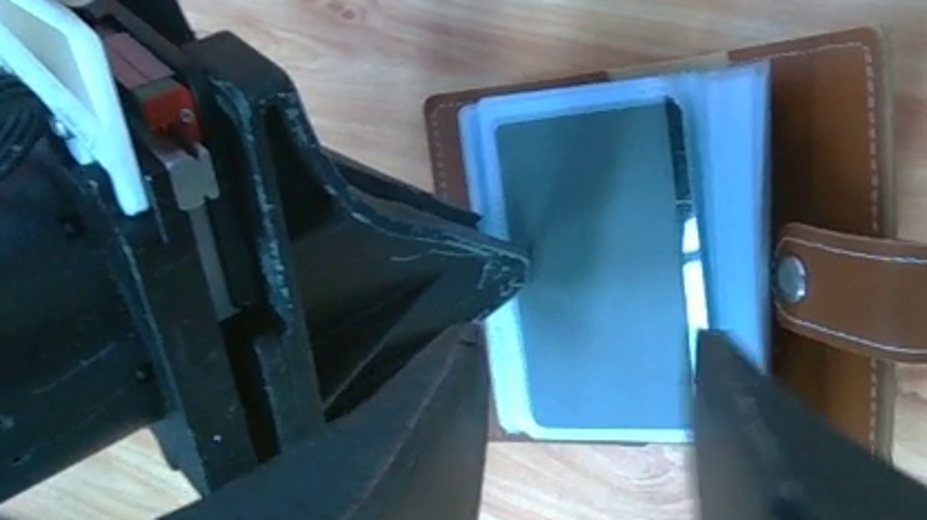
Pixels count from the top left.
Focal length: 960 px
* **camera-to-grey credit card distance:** 25 centimeters.
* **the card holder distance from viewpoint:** 19 centimeters.
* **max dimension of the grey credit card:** 8 centimeters.
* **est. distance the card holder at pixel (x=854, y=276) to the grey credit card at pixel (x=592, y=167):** 8 centimeters.
